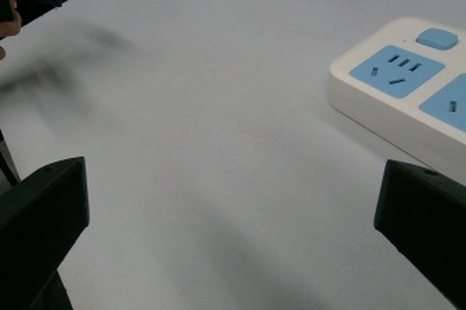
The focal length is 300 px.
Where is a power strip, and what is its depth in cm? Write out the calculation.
Location: (411, 80)
Edges: (402, 150), (464, 31)
Span in pixels = sqrt((464 - 402)^2 + (150 - 31)^2) = 134 px
True span ≈ 7.6 cm
Depth = focal length * true span / span in pixels = 300 * 7.6 / 134 = 17.0 cm
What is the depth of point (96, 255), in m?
0.18
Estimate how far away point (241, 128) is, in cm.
21.2
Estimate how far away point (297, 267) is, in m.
0.14
